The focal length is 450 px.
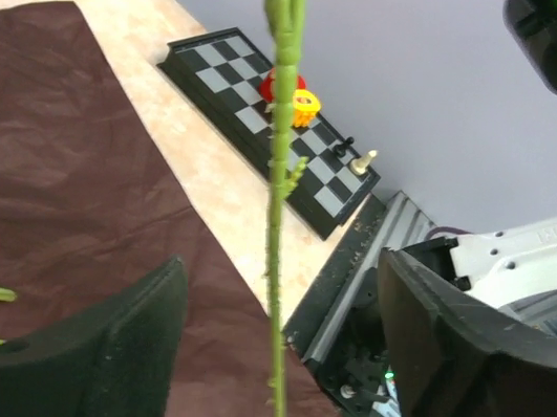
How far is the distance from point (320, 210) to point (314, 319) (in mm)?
135

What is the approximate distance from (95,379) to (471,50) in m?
0.658

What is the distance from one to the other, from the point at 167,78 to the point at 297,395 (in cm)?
41.3

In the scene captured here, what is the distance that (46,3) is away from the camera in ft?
1.567

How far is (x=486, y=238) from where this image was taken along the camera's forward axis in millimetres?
412

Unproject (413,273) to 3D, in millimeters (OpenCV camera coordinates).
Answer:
(35, 17, 117)

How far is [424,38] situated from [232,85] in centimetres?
27.7

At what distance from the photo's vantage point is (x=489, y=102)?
630 millimetres

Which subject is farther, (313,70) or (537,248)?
(313,70)

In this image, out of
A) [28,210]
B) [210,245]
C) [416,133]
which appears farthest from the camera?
[416,133]

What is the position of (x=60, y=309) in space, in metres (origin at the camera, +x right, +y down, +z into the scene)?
(-0.170, 0.079, 0.355)

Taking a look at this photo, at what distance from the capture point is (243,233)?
0.510m

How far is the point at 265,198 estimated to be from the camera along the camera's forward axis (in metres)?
0.562

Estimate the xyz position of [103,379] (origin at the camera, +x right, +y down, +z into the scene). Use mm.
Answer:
(-27, 27, 71)

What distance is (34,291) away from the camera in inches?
13.82

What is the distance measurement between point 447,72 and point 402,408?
616 millimetres

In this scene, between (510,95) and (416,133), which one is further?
(416,133)

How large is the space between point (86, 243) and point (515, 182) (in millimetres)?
595

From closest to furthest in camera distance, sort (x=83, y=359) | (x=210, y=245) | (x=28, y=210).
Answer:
(x=83, y=359) → (x=28, y=210) → (x=210, y=245)

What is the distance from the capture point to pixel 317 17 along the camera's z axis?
0.674 m

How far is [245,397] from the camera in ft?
1.312

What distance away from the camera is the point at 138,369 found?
8.8 centimetres

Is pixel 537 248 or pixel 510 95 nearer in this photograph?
pixel 537 248
